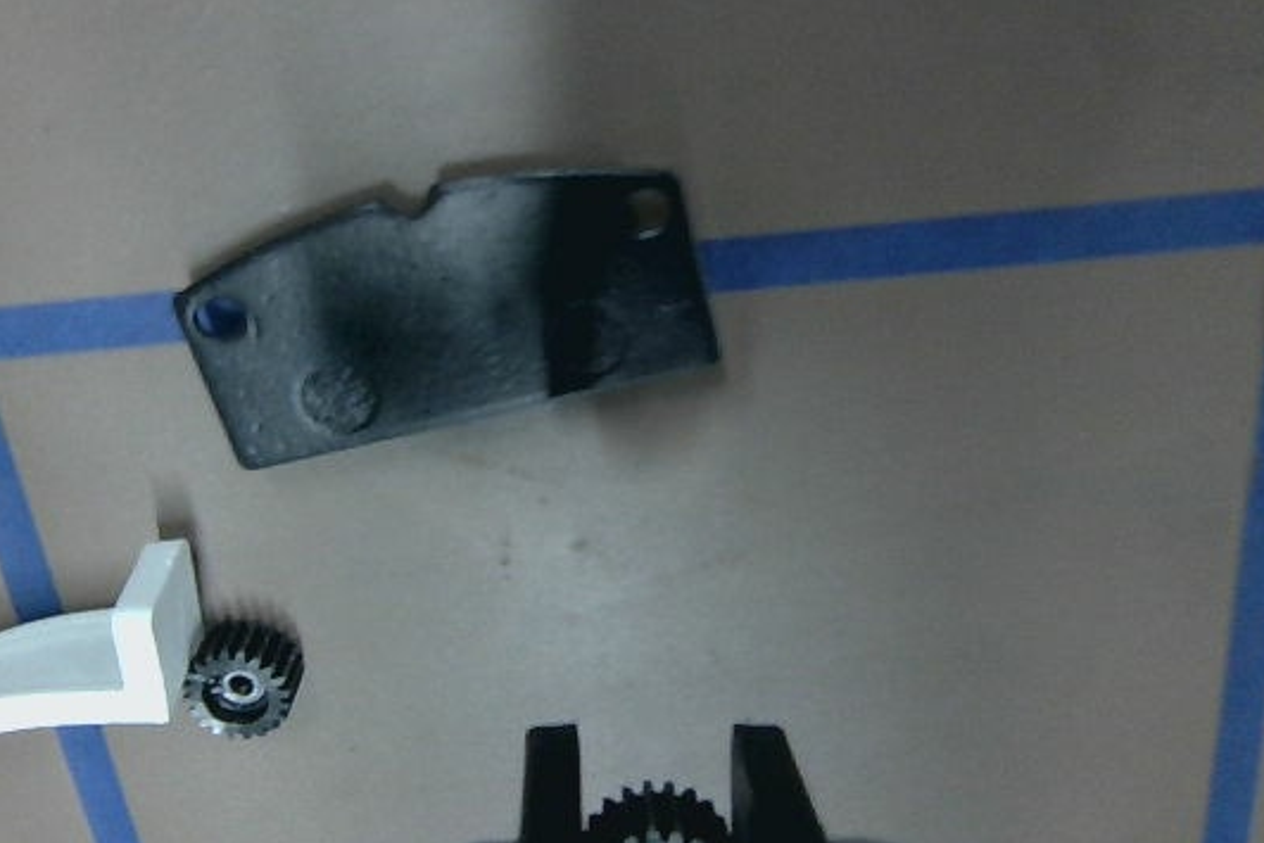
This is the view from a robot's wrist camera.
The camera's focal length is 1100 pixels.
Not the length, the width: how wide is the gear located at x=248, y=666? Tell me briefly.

Roughly 0.8 inches.

